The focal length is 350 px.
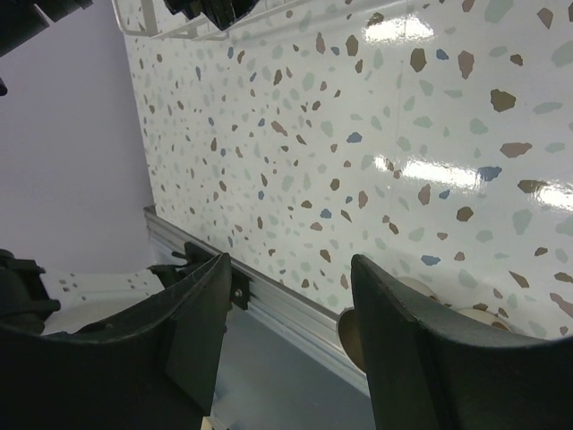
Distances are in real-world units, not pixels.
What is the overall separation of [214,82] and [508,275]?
17.44 inches

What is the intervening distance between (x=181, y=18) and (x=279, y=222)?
34.1 cm

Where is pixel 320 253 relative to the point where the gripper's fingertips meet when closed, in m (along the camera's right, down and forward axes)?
(0.036, 0.025, 0.311)

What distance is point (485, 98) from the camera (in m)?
0.273

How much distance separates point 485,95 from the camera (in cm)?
27.2

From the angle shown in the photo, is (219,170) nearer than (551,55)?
No

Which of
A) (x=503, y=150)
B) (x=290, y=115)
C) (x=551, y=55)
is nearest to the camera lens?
(x=551, y=55)

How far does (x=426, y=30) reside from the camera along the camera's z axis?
288 millimetres

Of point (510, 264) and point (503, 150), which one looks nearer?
point (503, 150)

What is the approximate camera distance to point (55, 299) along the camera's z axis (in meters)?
0.375

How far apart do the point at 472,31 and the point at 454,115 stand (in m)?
0.062

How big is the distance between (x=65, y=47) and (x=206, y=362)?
75.8 cm

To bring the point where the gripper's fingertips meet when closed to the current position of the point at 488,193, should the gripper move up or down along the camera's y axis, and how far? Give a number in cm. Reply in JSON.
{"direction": "up", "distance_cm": 4.1}

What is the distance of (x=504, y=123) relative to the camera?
0.883ft

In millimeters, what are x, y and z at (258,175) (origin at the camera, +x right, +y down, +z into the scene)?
(-50, -64, 504)

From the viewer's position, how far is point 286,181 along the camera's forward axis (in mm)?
465

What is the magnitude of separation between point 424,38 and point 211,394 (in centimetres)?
30.6

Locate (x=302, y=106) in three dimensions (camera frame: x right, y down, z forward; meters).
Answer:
(0.010, -0.132, 0.407)

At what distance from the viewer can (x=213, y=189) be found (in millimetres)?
602

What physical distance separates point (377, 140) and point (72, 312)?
1.259 feet

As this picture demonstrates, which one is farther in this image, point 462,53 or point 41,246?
point 41,246

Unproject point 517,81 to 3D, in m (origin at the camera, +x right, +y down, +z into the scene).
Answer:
(0.164, -0.101, 0.255)

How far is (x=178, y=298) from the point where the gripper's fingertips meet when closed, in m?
0.062

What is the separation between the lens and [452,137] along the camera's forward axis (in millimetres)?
300

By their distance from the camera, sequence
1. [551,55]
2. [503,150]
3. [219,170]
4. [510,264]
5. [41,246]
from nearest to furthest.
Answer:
1. [551,55]
2. [503,150]
3. [510,264]
4. [219,170]
5. [41,246]

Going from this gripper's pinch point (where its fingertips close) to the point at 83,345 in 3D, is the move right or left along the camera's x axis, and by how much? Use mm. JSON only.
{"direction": "left", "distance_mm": 26}

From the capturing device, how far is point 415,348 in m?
0.073
